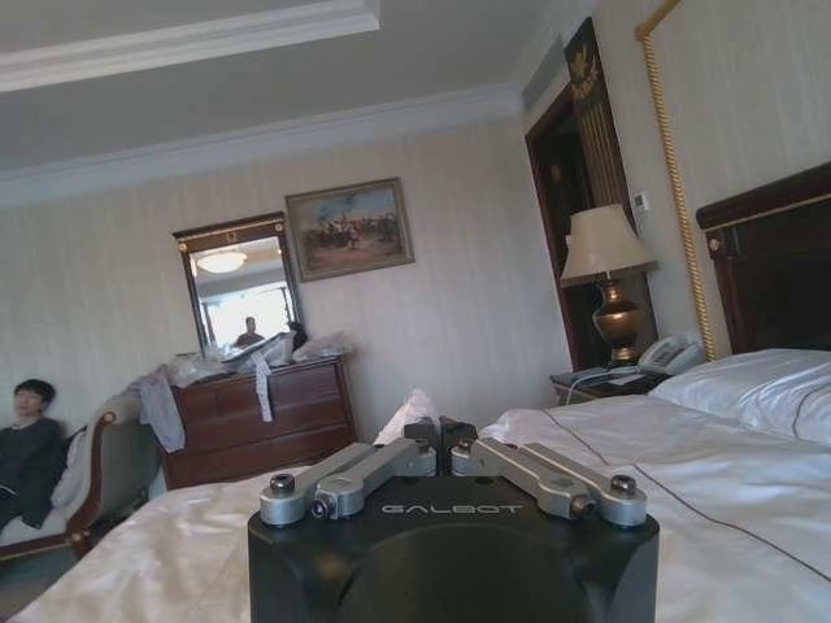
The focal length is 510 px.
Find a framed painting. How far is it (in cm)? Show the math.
Pixel: (347, 230)
Edges: (293, 239), (406, 219)
Apparent size = √((406 - 293)² + (239 - 219)²) = 115 px
Actual size ≈ 80.1 cm
Distance from the camera = focal length · actual size / apparent size = 510 · 80.1 / 115 = 355.2 cm
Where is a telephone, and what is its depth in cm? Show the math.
Pixel: (677, 353)
Edges: (639, 366), (701, 346)
Apparent size = √((701 - 639)² + (366 - 346)²) = 65 px
Actual size ≈ 24.7 cm
Distance from the camera = focal length · actual size / apparent size = 510 · 24.7 / 65 = 193.8 cm
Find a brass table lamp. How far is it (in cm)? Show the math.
Pixel: (607, 252)
Edges: (573, 215), (639, 322)
Apparent size = √((639 - 573)² + (322 - 215)²) = 126 px
Actual size ≈ 57.9 cm
Distance from the camera = focal length · actual size / apparent size = 510 · 57.9 / 126 = 234.4 cm
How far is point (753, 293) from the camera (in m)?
1.722
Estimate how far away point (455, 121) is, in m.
3.656
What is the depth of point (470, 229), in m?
3.649
